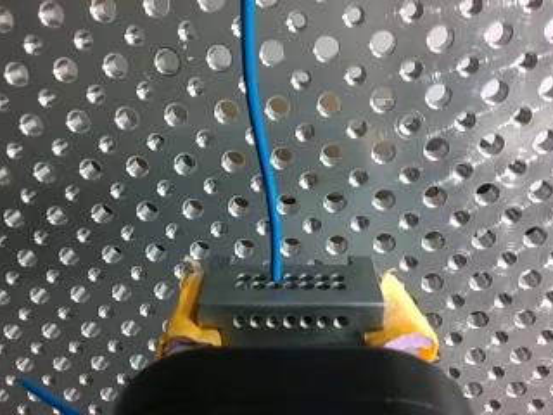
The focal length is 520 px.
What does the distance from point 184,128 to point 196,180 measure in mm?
22

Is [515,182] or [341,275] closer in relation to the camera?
[341,275]

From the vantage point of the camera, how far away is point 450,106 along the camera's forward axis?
0.641ft

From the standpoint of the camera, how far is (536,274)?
22.1 cm

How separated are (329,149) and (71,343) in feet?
0.520

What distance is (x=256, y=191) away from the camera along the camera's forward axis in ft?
0.706

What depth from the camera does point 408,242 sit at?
219 millimetres

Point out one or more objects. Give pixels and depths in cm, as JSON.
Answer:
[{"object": "perforated table", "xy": [517, 130], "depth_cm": 19.7}]

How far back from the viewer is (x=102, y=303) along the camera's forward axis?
0.245m

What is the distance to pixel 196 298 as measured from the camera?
124mm

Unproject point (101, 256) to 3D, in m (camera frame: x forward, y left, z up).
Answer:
(0.235, 0.079, -0.022)

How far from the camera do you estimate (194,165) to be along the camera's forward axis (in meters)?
0.217

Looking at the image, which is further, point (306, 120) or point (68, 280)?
point (68, 280)

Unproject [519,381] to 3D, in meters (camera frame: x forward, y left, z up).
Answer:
(0.242, -0.114, -0.081)

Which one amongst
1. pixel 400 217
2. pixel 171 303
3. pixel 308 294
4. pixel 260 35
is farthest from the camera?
pixel 171 303

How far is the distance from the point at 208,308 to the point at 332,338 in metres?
0.029

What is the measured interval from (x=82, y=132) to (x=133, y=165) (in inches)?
0.93

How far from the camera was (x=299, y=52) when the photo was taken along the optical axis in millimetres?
193
